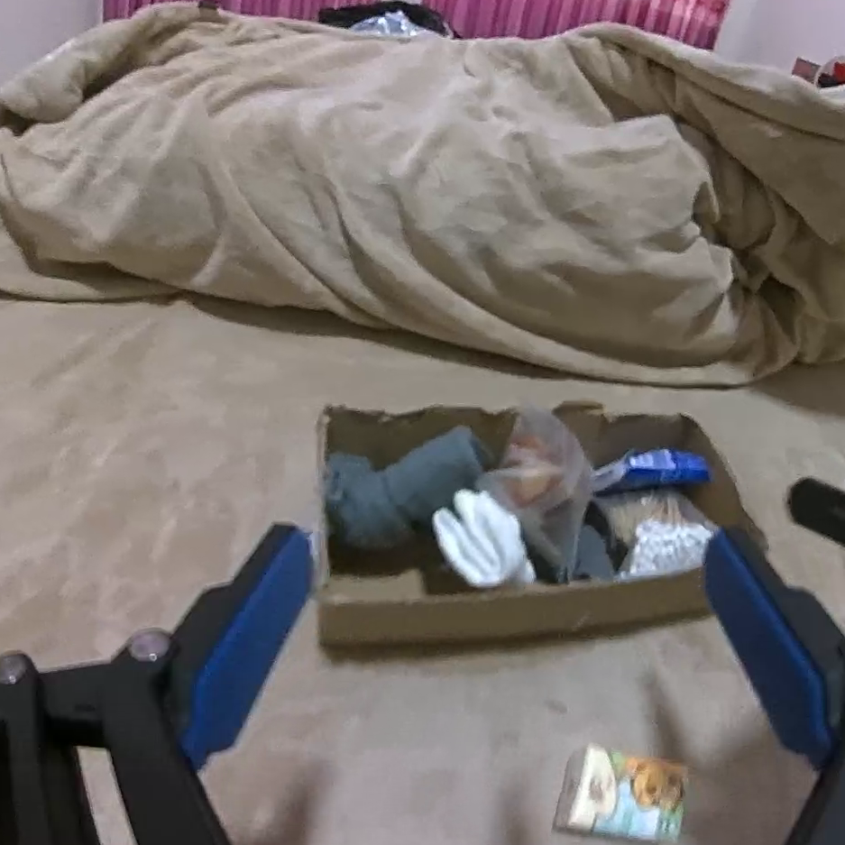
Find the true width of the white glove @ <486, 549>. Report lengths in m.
0.041 m
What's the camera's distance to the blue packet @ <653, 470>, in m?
0.335 m
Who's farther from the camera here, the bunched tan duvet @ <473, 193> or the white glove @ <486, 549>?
the bunched tan duvet
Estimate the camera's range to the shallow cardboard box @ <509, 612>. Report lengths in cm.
25.7 cm
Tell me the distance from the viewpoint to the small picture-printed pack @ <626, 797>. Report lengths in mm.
214 mm
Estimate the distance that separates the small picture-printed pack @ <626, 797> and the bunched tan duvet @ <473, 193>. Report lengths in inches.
16.9 in
